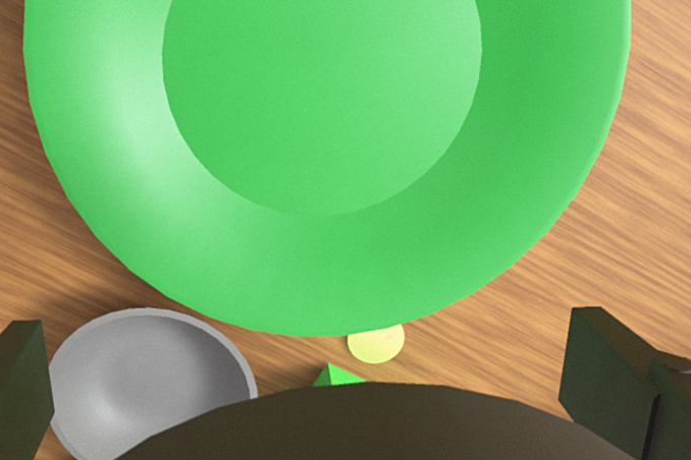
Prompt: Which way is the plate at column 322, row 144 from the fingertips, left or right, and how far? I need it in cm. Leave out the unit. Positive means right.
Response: 1.5

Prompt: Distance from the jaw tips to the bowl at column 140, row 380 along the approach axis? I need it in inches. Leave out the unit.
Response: 5.2

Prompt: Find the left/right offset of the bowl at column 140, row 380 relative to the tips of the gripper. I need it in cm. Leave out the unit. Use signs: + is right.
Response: -5.9

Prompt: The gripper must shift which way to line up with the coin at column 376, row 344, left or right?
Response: right

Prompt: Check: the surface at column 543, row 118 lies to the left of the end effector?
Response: no

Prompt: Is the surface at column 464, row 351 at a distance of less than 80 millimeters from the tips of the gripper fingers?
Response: no

